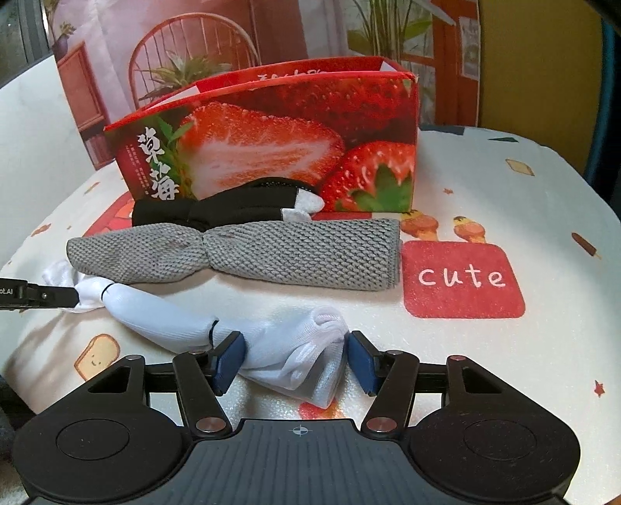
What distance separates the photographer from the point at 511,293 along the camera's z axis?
0.566ft

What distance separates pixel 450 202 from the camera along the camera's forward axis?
26.1cm

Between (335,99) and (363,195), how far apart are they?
3.59 inches

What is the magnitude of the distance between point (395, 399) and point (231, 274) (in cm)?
18.2

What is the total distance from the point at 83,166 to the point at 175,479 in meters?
1.269

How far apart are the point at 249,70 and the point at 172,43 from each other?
1.320 feet

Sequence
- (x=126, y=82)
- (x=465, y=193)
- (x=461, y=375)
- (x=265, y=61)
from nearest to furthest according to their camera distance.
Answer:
(x=461, y=375) < (x=465, y=193) < (x=265, y=61) < (x=126, y=82)

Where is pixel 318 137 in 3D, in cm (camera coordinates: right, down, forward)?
(1.8, -10.9, 21.8)

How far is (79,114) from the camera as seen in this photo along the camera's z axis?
2.301 feet

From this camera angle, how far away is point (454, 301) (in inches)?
7.00

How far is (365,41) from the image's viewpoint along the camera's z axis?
0.468 meters

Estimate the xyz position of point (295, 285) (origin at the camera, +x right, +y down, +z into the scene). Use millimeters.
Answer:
(-1, 10, 210)

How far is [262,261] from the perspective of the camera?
20.7 centimetres

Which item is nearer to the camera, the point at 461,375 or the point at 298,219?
the point at 461,375

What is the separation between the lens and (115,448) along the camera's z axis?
1.66 inches

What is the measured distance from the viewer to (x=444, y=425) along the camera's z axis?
0.171 feet

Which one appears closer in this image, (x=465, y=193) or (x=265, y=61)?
(x=465, y=193)

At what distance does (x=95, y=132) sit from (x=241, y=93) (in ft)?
3.043

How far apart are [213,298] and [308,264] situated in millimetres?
79

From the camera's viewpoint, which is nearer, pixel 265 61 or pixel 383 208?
pixel 383 208

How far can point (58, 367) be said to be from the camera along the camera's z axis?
184 mm

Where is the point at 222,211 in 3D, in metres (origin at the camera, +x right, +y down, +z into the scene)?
(-0.065, -0.053, 0.245)

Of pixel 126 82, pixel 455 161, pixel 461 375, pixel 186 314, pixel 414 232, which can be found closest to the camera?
pixel 461 375
